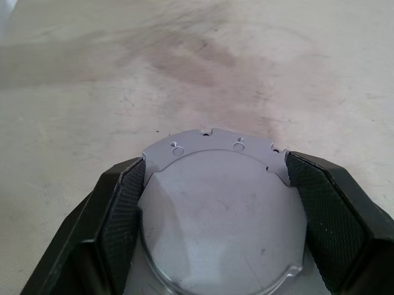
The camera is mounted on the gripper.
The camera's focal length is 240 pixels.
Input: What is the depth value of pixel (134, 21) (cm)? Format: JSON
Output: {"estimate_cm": 22.2}
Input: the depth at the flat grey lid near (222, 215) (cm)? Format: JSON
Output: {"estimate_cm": 8.4}
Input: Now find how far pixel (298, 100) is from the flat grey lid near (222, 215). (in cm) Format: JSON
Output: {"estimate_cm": 9.9}
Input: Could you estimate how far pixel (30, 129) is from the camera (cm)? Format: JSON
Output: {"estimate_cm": 14.3}
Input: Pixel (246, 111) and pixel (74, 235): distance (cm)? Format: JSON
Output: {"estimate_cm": 11.5}
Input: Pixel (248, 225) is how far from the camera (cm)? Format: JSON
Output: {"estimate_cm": 8.1}
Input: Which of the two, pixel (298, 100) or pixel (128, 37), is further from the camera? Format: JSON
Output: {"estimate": "pixel (128, 37)"}
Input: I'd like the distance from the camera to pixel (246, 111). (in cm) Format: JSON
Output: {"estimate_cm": 14.6}
